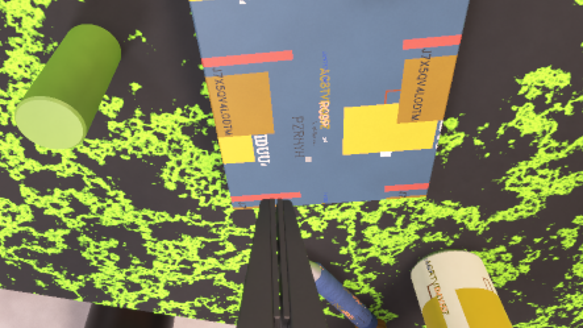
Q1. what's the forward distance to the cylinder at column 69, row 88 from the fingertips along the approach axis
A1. ~5.7 cm

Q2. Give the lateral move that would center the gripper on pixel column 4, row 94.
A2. left 14.1 cm

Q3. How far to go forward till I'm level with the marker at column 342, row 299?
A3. ~8.7 cm

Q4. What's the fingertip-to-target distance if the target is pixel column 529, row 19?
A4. ~16.5 cm

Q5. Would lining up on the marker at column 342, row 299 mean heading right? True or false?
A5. true

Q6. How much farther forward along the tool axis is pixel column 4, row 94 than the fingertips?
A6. ~10.8 cm

